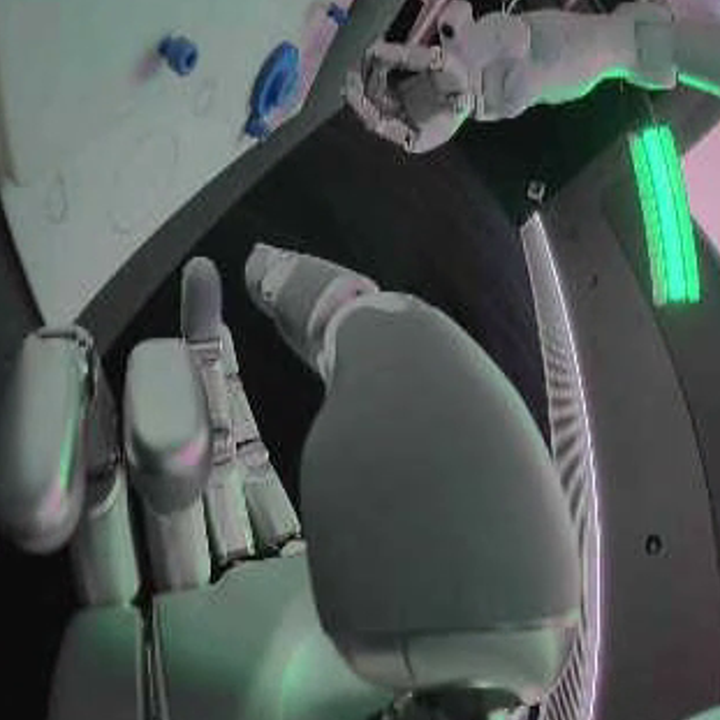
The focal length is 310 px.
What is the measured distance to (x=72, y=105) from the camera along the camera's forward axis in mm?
72

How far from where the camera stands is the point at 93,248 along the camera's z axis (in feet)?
0.46

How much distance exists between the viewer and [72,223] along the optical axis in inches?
4.31

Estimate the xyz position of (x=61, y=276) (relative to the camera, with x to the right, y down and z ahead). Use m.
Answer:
(-0.164, -0.040, 0.119)

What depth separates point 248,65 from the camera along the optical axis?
18.9 centimetres

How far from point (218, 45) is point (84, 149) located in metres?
0.10

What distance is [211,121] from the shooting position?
19.5 centimetres

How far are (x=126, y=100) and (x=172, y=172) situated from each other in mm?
89

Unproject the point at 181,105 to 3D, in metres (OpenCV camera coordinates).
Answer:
(-0.104, -0.128, 0.146)

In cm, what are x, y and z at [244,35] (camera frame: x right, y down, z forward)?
(-7.0, -17.7, 15.6)

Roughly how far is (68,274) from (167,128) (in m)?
0.09

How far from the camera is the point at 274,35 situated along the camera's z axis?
190 mm

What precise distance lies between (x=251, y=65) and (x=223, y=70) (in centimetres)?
4.0

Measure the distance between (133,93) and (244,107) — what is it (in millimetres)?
148

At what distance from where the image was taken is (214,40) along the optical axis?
0.13m

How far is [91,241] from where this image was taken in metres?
0.13

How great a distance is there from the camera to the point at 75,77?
66 millimetres
